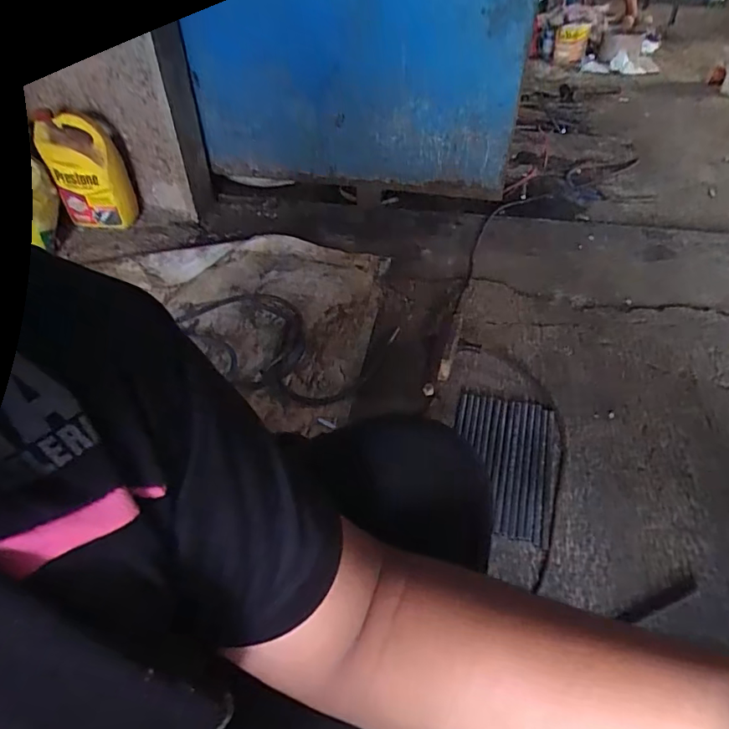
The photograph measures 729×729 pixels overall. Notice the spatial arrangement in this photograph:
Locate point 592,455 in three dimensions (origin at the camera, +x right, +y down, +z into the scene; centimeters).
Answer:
(40.2, 16.1, 91.7)

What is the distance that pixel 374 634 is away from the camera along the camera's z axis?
0.975 feet

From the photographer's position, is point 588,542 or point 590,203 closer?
point 588,542

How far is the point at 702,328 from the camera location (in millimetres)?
1121

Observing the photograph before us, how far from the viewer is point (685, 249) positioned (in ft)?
4.527

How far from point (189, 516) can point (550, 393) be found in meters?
0.929

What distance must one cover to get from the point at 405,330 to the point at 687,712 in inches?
38.94

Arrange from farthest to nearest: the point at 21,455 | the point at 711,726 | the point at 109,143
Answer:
the point at 109,143 → the point at 711,726 → the point at 21,455

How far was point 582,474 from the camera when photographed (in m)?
0.888

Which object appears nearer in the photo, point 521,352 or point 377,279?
point 521,352

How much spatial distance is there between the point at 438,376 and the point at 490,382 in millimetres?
105

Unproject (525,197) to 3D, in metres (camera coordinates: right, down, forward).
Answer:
(0.495, -0.513, 1.598)

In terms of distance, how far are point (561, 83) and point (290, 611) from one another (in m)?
2.783

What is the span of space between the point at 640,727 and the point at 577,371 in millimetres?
894

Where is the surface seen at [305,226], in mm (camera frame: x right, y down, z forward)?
(-184, -434, 1632)

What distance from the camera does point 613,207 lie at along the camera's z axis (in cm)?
157.1

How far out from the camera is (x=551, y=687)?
25.6cm

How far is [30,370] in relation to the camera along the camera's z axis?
17.5 centimetres

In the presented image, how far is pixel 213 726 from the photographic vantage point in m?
0.222

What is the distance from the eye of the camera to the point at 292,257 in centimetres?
139.7

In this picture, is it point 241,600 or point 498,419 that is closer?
point 241,600

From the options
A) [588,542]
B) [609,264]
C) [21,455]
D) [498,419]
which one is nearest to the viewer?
[21,455]

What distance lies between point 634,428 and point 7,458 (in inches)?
39.91
